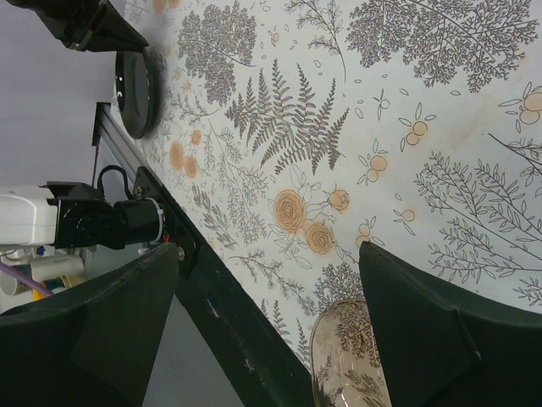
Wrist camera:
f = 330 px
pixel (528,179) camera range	7 inches.
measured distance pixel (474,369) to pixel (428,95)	7 inches.
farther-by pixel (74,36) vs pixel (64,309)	11 inches.
